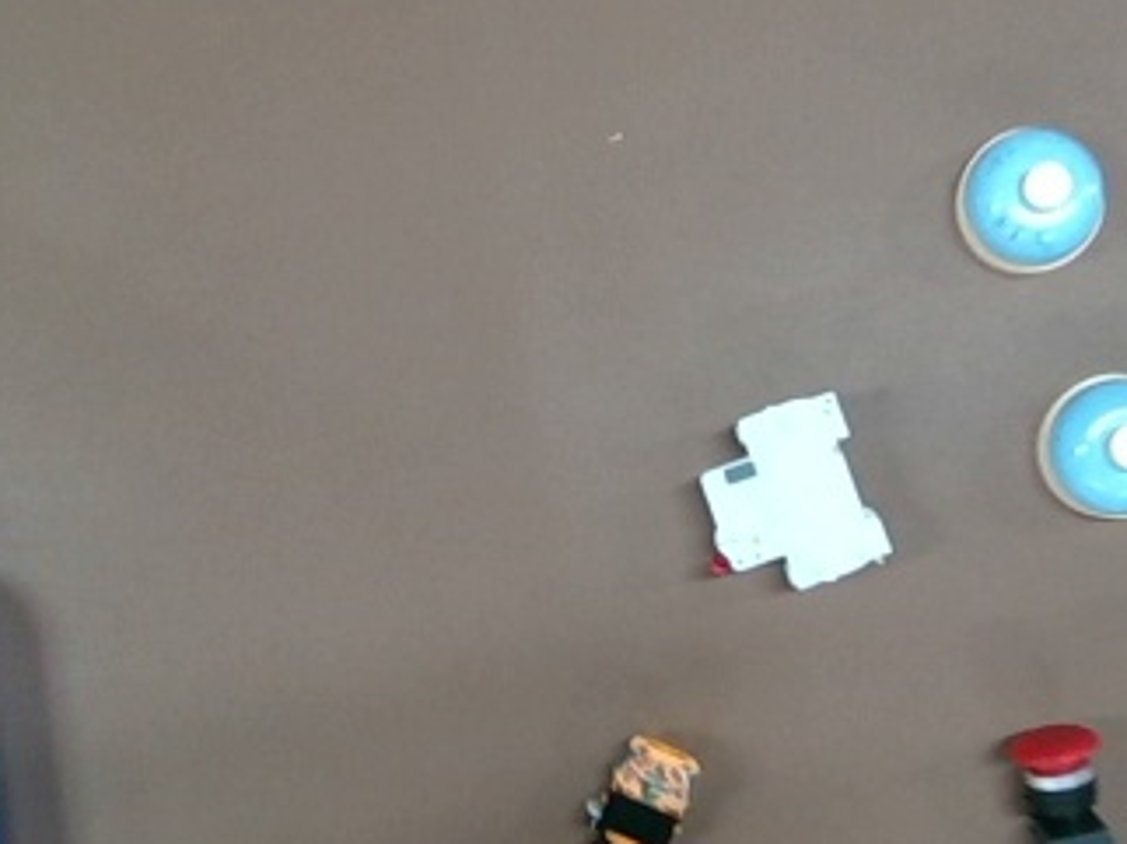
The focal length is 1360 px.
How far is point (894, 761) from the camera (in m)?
0.60
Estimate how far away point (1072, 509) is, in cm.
60.5
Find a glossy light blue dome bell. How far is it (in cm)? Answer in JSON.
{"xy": [1034, 187], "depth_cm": 57.2}
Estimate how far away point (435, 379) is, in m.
0.61
